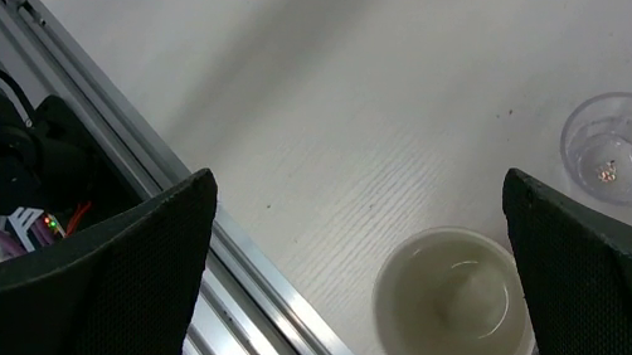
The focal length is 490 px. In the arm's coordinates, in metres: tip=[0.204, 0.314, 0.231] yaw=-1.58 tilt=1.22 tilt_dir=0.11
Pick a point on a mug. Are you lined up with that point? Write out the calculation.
Mug: pixel (448, 304)
Going straight down, the gripper lands at: (431, 224)
Error right in the image ≈ -0.008 m (as if seen from straight overhead; perspective puts the point's pixel right of the landing spot)
Error up in the image ≈ -0.043 m
Image right, in the arm's axes = (cos(yaw), sin(yaw)) = (cos(-1.58), sin(-1.58)) = (-0.009, -1.000)
Image up, in the arm's axes = (-sin(yaw), cos(yaw)) = (1.000, -0.009)
Move = error right * image right + error up * image up = -0.008 * (-0.009, -1.000) + (-0.043) * (1.000, -0.009) = (-0.043, 0.008) m
Goal = tip + move = (0.204, 0.314) + (-0.043, 0.008) = (0.161, 0.322) m
Length of the move = sqrt((-0.043)^2 + 0.008^2) = 0.044 m
Lined up (within 0.02 m)? 0.044 >= 0.02, so no
